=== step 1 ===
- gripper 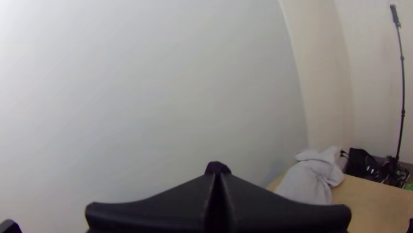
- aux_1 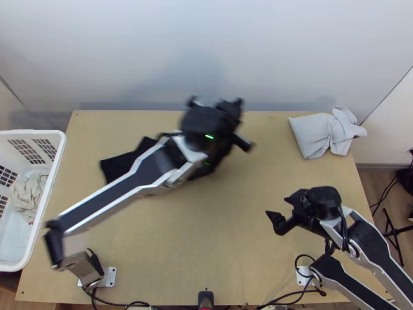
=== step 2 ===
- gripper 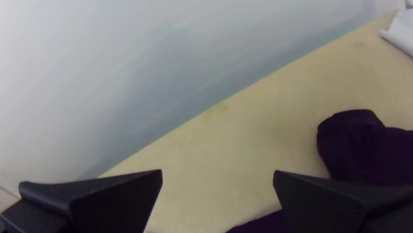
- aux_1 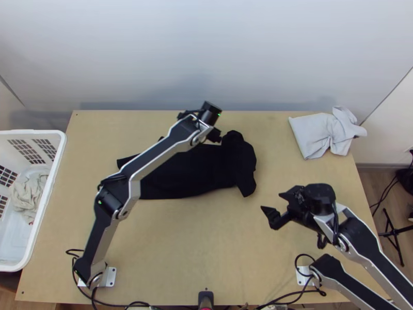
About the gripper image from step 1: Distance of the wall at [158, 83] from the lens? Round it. 55 cm.
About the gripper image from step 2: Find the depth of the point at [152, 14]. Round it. 30 cm.
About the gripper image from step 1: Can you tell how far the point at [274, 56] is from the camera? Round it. 79 cm.
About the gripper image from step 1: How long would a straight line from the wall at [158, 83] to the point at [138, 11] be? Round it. 24 cm.
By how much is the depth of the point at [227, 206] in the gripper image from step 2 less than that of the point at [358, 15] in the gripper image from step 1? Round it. 83 cm.
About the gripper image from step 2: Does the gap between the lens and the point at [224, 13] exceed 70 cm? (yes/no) No.
